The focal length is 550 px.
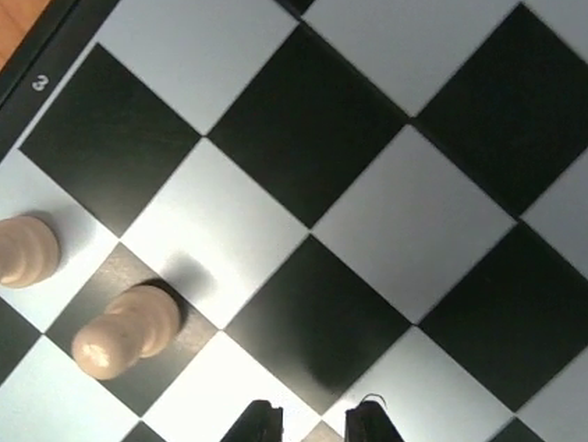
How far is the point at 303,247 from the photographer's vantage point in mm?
123

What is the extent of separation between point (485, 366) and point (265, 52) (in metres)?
0.085

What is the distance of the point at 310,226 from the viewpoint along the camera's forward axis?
0.400 feet

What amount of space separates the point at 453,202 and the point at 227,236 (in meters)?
0.051

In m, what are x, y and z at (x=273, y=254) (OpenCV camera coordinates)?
(-0.004, 0.008, 0.124)

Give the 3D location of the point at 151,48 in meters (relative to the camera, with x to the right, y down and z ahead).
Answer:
(-0.031, -0.038, 0.121)

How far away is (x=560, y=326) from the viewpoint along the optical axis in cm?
11.8

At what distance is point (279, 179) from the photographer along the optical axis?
4.77 inches

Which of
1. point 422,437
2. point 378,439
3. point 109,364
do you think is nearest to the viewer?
point 378,439

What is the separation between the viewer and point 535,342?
0.390ft

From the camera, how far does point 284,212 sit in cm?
12.2

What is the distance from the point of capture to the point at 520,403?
0.121m

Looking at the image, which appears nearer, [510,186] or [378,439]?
[378,439]

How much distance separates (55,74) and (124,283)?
0.050 m

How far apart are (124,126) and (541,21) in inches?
3.61

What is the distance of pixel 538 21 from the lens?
0.362ft

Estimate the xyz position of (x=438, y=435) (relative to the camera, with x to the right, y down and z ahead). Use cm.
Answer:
(3.4, 5.0, 12.5)

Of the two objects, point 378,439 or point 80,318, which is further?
point 80,318

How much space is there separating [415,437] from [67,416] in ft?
0.282

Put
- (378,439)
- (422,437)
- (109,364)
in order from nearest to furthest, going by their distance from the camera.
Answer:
(378,439)
(109,364)
(422,437)

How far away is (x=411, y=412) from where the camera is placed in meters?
0.125

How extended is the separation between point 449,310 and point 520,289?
16 mm
